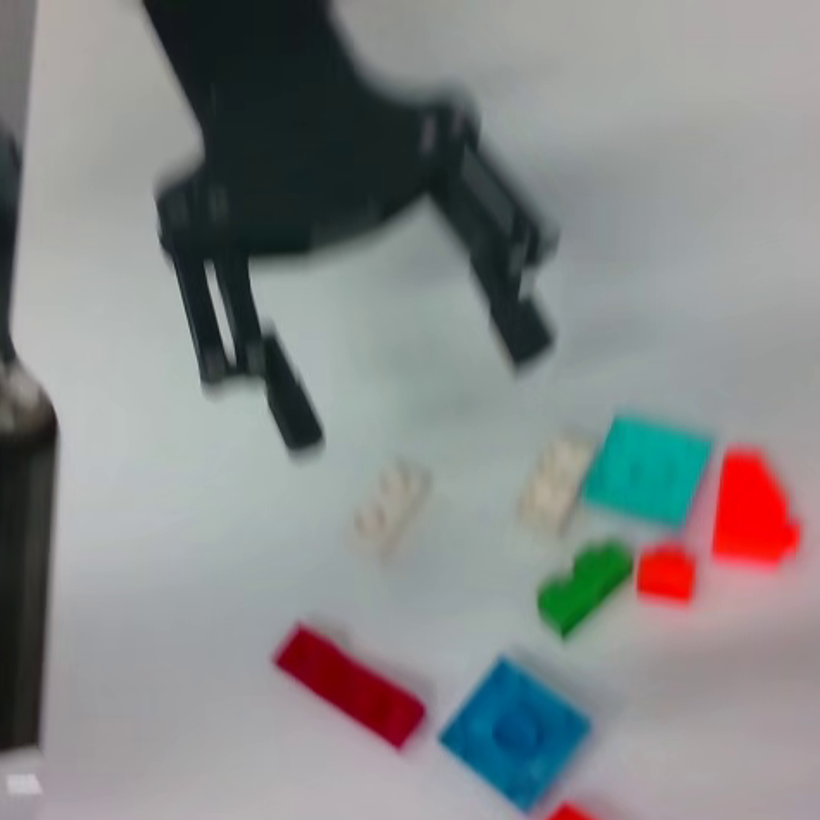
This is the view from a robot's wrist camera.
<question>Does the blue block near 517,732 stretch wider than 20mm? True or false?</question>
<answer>true</answer>
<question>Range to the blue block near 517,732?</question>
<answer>Maybe 29cm.</answer>
